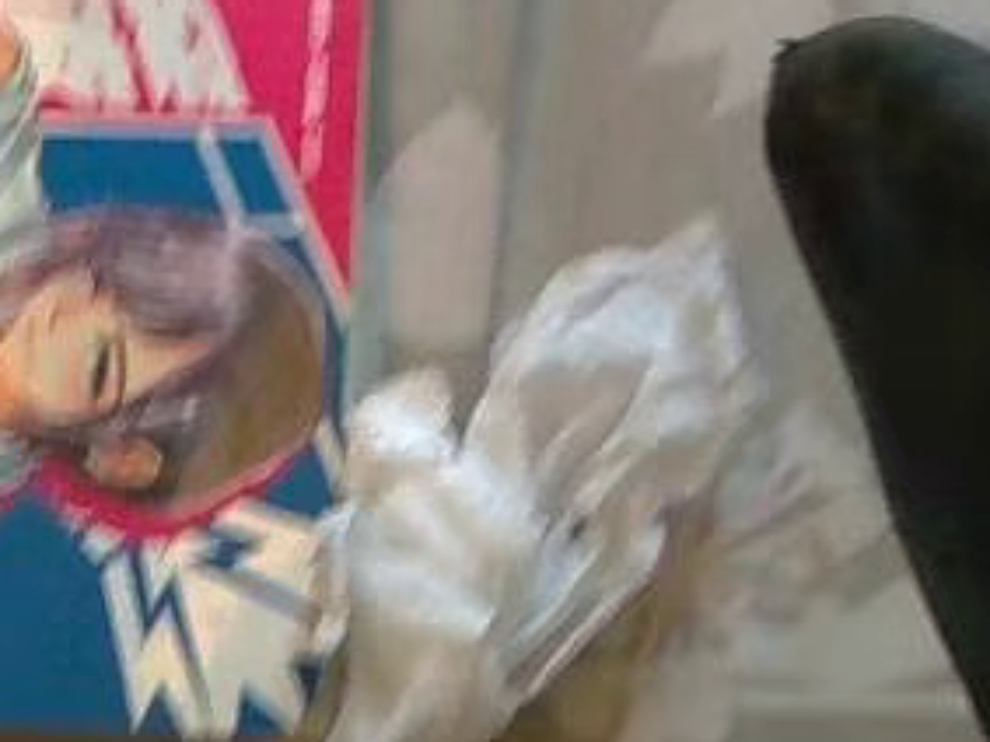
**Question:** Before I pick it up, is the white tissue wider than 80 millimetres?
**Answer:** No.

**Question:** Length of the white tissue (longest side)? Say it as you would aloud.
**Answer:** Eighty-two millimetres.

